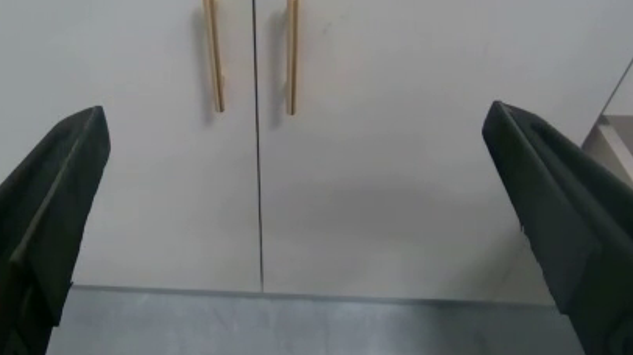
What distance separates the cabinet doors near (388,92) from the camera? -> I'd estimate 62.5 cm.
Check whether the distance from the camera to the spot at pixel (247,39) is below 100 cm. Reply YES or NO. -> YES.
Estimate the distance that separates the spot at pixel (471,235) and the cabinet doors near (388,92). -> I'd say 34.5 cm.
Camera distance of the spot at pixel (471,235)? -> It's 85.9 cm away.
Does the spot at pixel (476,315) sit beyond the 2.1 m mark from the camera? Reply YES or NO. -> NO.
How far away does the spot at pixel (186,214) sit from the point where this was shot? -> About 80.1 cm.
